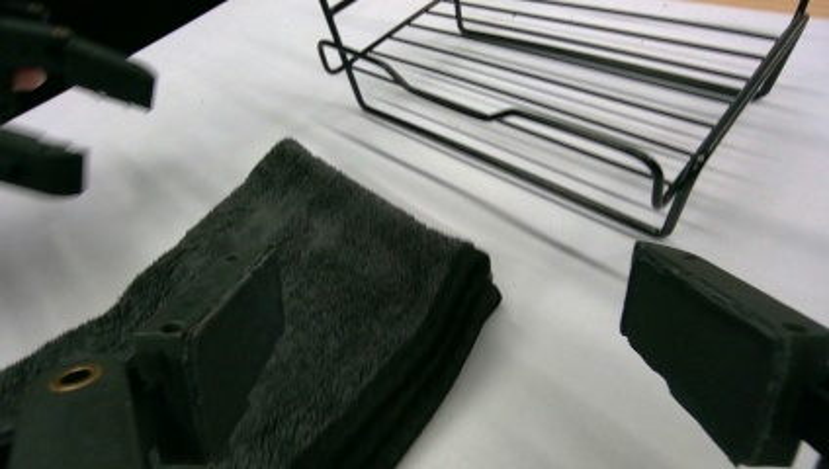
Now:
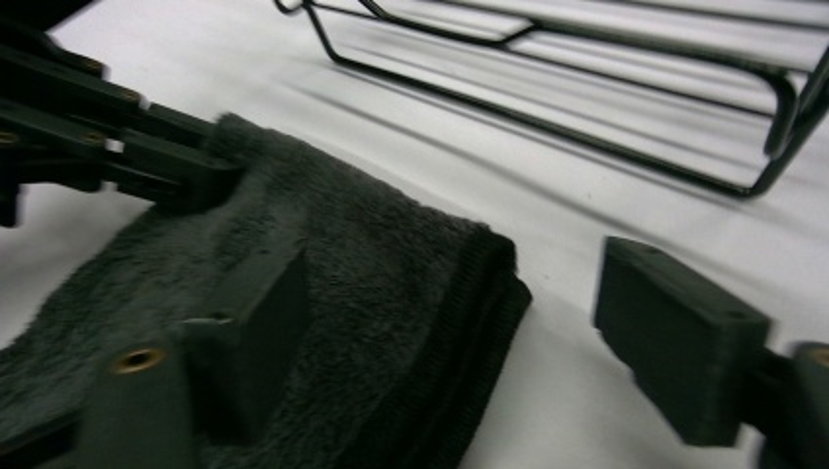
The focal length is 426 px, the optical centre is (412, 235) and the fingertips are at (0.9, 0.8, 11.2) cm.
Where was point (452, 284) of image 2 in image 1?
[445, 281]
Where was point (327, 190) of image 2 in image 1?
[358, 211]
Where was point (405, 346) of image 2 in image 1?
[406, 326]
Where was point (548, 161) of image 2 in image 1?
[524, 201]
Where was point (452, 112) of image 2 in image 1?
[455, 158]
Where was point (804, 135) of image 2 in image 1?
[685, 196]
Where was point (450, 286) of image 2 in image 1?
[444, 282]
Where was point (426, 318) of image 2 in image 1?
[425, 304]
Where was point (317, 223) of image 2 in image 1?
[349, 235]
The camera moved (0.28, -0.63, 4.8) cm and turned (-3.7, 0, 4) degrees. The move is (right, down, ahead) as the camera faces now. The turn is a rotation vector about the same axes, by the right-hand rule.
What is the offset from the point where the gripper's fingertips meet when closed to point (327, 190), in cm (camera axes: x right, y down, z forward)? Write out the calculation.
Same point in image 1: (358, 211)
Lens distortion: small
With the camera's turn undone = (358, 211) rotated by (3.7, 0, -4) degrees = (355, 187)
Disparity in x = 355 - 327 = 28 px
Pixels from centre = 355 - 412 = -57 px
Depth = (focal length · move right - pixels from centre · move ahead) / disparity = (426 · 0.28 - (-57) · 4.8) / 28 = (119.28 - (-273.6)) / 28 = 392.88 / 28 = 14.0 cm
Right of the camera = (x - centre x) · depth / focal length = (327 - 412) · 14.0 / 426 = -2.8 cm
Down from the camera = (y - centre y) · depth / focal length = (190 - 235) · 14.0 / 426 = -1.5 cm
From the fingertips = (right, down, depth) - fingertips = (-2.8, -1.5, 14.0) - (0.9, 0.8, 11.2) = (-3.7, -2.3, 2.8) cm
Between the fingers? no
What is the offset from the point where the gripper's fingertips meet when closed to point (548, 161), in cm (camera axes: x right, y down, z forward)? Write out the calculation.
Same point in image 1: (524, 201)
Lens distortion: small
With the camera's turn undone = (524, 201) rotated by (3.7, 0, -4) degrees = (521, 165)
Disparity in x = 521 - 548 = -27 px
Pixels from centre = 521 - 412 = 109 px
Depth = (focal length · move right - pixels from centre · move ahead) / disparity = (426 · 0.28 - 109 · 4.8) / (-27) = (119.28 - 523.2) / (-27) = -403.92 / (-27) = 15.0 cm
Right of the camera = (x - centre x) · depth / focal length = (548 - 412) · 15.0 / 426 = 4.8 cm
Down from the camera = (y - centre y) · depth / focal length = (161 - 235) · 15.0 / 426 = -2.6 cm
From the fingertips = (right, down, depth) - fingertips = (4.8, -2.6, 15.0) - (0.9, 0.8, 11.2) = (3.9, -3.4, 3.8) cm
Between the fingers? no
